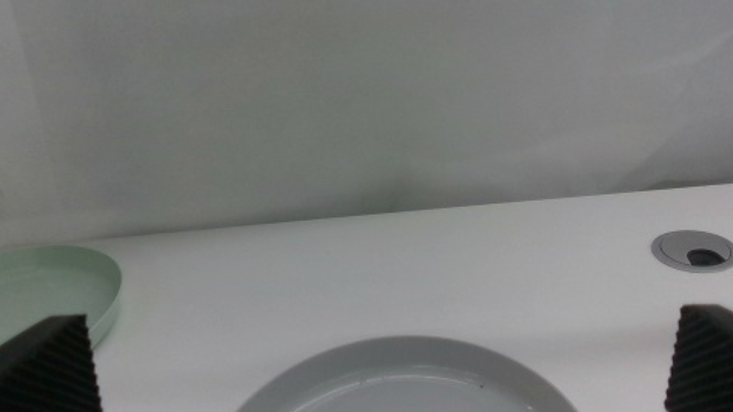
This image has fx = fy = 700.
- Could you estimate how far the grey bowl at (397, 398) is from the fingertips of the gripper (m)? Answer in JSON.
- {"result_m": 0.277}
